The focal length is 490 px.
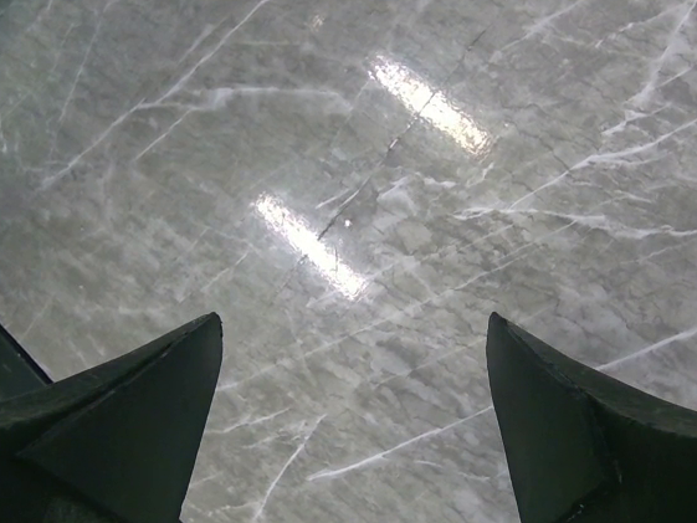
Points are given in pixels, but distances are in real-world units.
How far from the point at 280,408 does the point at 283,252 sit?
10.5cm

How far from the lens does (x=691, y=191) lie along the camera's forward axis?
0.246 meters

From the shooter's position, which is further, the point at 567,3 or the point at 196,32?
the point at 196,32

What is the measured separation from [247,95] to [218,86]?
2.3 centimetres

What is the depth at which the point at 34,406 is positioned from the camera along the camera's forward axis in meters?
0.082

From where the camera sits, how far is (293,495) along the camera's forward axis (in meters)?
0.334

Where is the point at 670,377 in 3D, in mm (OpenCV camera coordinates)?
(175, 63, 256)

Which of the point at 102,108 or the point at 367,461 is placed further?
the point at 102,108

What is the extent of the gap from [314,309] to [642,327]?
19.2 cm

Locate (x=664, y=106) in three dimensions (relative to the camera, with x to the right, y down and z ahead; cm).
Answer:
(16.5, -8.1, 24.7)

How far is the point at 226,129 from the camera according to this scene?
0.327 metres

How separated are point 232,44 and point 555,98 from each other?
0.204 m

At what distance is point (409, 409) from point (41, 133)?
338mm

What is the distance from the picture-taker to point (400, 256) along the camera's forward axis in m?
0.297

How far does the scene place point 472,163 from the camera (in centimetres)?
28.0

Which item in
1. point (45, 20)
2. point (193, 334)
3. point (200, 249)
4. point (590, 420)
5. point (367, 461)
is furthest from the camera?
point (45, 20)

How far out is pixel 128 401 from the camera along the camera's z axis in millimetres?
95

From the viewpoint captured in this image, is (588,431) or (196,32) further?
(196,32)

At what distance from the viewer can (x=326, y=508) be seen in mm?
327

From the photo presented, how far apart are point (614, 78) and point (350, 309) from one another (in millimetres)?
198

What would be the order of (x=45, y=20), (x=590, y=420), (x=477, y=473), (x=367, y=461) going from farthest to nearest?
(x=45, y=20), (x=367, y=461), (x=477, y=473), (x=590, y=420)

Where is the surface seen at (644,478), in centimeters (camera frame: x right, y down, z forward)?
(3.9, 2.8, 6.1)

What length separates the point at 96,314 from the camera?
37.4 cm
